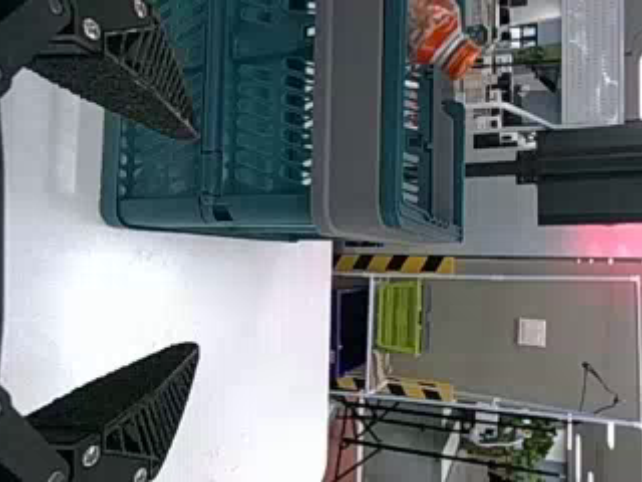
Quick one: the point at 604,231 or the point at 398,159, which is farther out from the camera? The point at 604,231 is deeper.
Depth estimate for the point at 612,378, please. I'd say 183.2 centimeters.
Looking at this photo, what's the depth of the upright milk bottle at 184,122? I don't see an upright milk bottle.
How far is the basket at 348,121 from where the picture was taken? I'd estimate 27.2 centimeters.
